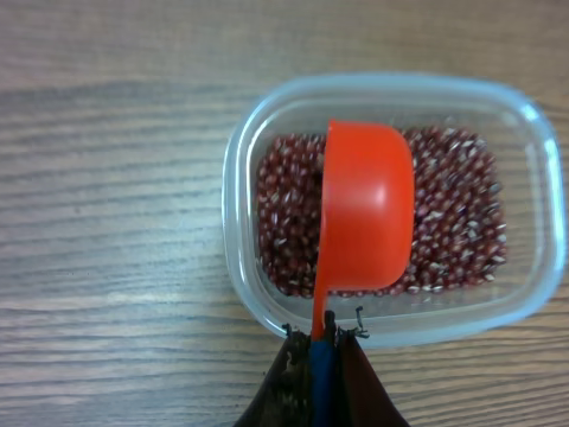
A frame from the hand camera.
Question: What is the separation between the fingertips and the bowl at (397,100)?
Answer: The gap is 12.5 centimeters.

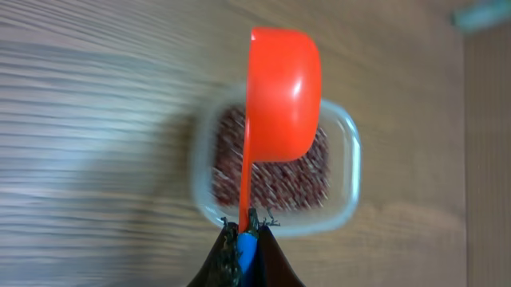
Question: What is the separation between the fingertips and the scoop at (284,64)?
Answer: The gap is 6.9 centimeters.

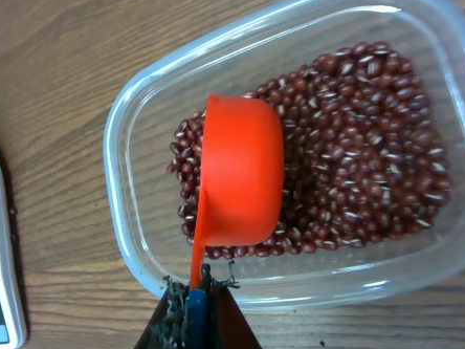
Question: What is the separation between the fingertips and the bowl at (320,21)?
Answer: The gap is 12.4 centimeters.

